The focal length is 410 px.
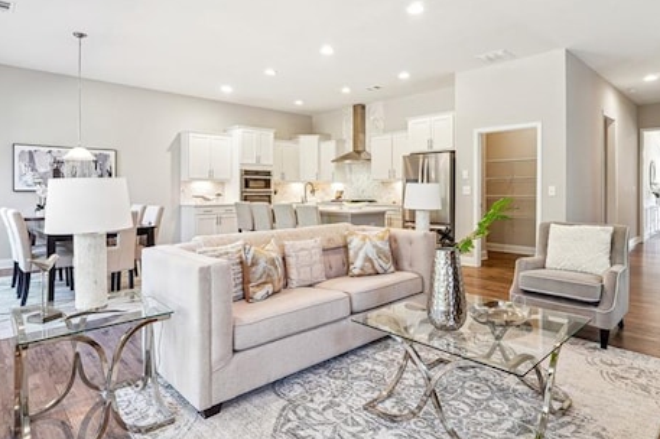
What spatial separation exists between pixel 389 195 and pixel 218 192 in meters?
3.47

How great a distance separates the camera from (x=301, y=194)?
9768 mm

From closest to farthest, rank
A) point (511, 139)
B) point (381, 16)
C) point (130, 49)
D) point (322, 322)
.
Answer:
point (322, 322)
point (381, 16)
point (130, 49)
point (511, 139)

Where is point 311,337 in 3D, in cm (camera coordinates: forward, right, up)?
(261, -11, -73)

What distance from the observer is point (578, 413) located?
7.10 ft

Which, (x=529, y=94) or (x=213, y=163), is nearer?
(x=529, y=94)

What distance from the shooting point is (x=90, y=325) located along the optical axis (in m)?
1.97

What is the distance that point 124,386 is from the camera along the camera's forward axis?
2.54 meters

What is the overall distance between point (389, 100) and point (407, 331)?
22.8 feet

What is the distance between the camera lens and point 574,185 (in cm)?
551

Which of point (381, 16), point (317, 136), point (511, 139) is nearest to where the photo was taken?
point (381, 16)

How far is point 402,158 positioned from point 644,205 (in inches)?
240

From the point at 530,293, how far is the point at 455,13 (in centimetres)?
284

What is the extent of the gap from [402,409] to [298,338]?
2.36ft

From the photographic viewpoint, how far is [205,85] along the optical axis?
7229 millimetres

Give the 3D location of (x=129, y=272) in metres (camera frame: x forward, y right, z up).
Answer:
(5.16, -2.45, -0.64)

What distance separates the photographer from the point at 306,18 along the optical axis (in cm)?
428

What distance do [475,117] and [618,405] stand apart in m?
4.71

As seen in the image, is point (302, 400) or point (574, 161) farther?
point (574, 161)

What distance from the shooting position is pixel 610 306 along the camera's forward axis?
2.97 metres

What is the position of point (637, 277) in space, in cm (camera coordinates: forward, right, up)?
(543, 412, -78)

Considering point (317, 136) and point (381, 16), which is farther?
point (317, 136)

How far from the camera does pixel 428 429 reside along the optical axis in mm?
2044
